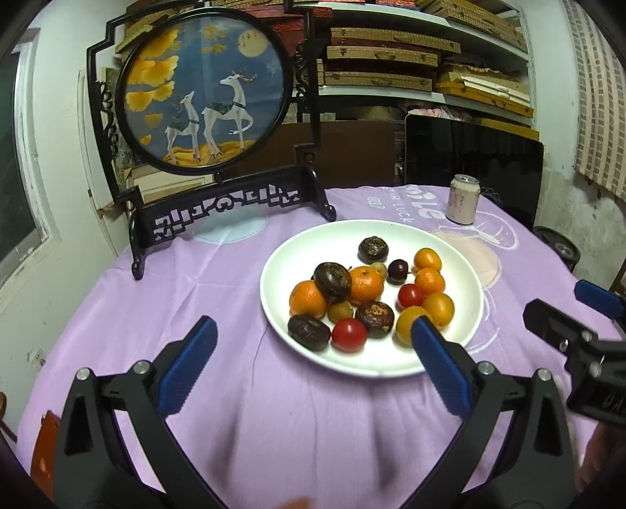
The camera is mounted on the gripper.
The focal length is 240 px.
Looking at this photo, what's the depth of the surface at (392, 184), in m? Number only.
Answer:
1.107
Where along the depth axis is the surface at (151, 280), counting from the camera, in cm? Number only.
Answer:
32.5
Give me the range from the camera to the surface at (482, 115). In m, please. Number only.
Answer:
0.957
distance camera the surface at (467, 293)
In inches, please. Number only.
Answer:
9.3
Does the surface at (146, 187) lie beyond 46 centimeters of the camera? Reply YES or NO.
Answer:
YES
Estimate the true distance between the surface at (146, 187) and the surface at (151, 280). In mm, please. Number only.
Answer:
1061
